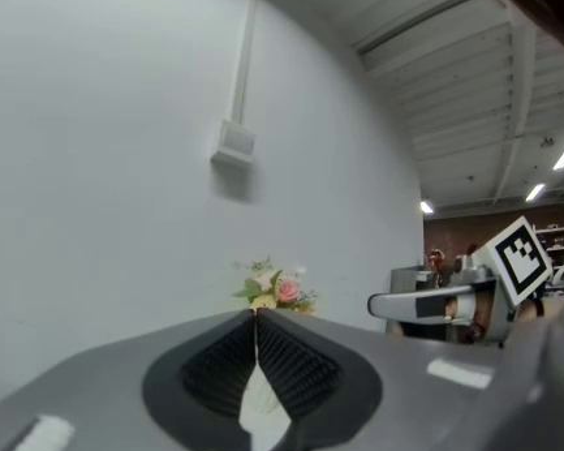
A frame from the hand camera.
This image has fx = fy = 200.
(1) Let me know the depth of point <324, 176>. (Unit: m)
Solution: 0.641 metres.
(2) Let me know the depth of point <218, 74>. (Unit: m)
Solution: 0.398 metres.
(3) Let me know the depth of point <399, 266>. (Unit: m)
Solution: 1.085 metres.
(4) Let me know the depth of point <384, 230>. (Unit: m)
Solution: 0.952 metres.
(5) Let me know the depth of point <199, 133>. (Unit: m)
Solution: 0.366 metres.
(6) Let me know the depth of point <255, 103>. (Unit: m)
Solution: 0.471 metres.
